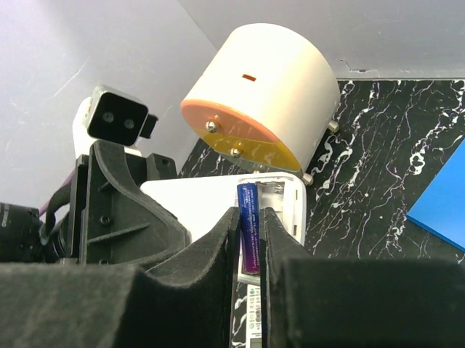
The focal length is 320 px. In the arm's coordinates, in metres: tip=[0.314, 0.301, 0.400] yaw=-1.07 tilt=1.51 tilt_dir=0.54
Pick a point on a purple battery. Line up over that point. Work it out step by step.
Purple battery: pixel (248, 221)
Where the gripper would land: (249, 214)
Error right in the picture ≈ 0.001 m
Error up in the picture ≈ -0.005 m
Picture right, in the arm's axes = (cos(yaw), sin(yaw)) = (cos(-1.07), sin(-1.07)) = (0.480, -0.877)
Picture up, in the arm's axes = (-sin(yaw), cos(yaw)) = (0.877, 0.480)
Move = error right × picture right + error up × picture up = 0.001 × (0.480, -0.877) + (-0.005) × (0.877, 0.480) = (-0.004, -0.003) m
New position = tip + move = (0.314, 0.301) + (-0.004, -0.003) = (0.310, 0.298) m
Distance to move = √((-0.004)² + (-0.003)²) = 0.005 m
Already lined up (within 0.02 m)? 0.005 < 0.02, so yes
